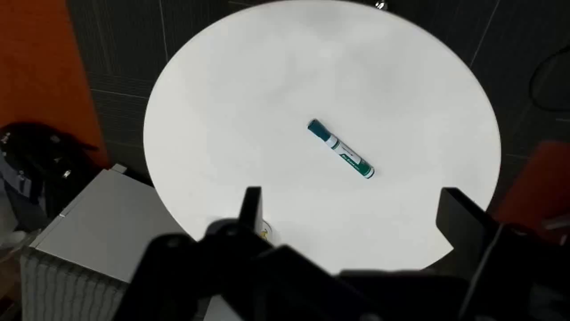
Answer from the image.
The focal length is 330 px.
- d_depth(the surface at [492, 14], the surface at [452, 142]): 22.3 inches
- d_depth(the surface at [61, 223], the surface at [235, 129]): 26.0 inches
- d_depth(the surface at [11, 255], the surface at [548, 87]): 26.1 inches
- point-to-point distance the surface at [548, 87]–the surface at [486, 251]: 54.7 inches
- depth to the surface at [486, 251]: 4.4 inches
- Euclidean distance the surface at [235, 129] to the surface at [11, 255]: 80.0 inches
- the surface at [492, 14] to the surface at [452, 142] straight line: 32.9 inches
